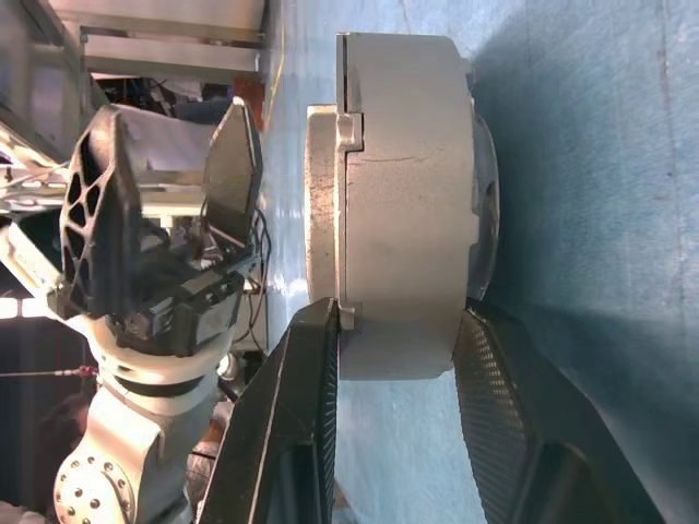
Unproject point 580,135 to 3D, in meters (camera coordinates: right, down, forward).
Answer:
(0.050, -0.027, 0.091)

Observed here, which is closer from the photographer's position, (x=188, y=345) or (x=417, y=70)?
(x=417, y=70)

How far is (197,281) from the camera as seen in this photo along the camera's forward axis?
189 millimetres

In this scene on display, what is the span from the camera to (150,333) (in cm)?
18.3

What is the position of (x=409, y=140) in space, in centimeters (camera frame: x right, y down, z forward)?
(1.2, -2.4, 8.3)

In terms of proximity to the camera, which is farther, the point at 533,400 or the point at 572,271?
the point at 572,271

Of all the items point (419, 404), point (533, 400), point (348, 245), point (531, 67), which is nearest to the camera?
point (533, 400)

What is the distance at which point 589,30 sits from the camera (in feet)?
0.289

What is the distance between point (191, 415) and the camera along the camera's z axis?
0.221m

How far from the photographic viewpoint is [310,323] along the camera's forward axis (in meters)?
0.081

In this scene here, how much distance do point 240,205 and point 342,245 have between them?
0.128 metres

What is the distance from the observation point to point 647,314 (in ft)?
0.252

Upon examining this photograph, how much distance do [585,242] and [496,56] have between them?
0.201 ft

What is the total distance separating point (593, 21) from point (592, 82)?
12 mm

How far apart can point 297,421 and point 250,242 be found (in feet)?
0.508

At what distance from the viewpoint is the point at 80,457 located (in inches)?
9.01

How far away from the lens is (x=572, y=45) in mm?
93

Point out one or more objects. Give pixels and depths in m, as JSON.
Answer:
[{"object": "lid", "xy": [324, 180], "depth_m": 0.097}]
